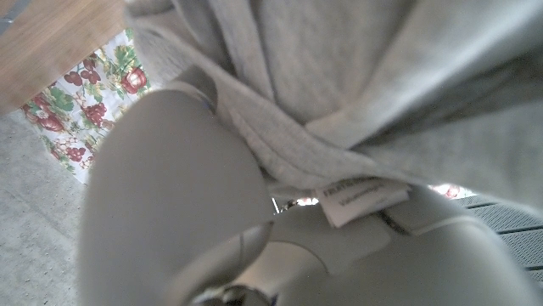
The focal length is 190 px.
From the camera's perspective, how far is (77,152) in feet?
2.13

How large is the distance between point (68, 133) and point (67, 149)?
0.06m

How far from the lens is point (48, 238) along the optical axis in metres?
0.58

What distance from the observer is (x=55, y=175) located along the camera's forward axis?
64.0cm

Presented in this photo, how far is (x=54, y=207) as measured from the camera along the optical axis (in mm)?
613

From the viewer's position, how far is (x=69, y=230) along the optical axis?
61.7 centimetres

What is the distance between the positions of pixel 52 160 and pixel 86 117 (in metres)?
0.20

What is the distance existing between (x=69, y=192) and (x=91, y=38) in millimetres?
512

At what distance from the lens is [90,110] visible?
0.61m

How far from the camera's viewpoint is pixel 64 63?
458mm

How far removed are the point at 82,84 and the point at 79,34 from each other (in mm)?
269

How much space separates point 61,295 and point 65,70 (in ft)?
1.95

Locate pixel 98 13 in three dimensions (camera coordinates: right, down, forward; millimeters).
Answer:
(-333, -263, 361)

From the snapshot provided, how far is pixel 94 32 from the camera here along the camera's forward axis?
41.0 centimetres

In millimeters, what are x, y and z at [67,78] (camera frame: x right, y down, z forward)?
(-614, -230, 563)

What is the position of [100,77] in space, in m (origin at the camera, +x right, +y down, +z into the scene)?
(-0.526, -0.238, 0.575)

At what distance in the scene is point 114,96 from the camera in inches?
23.79
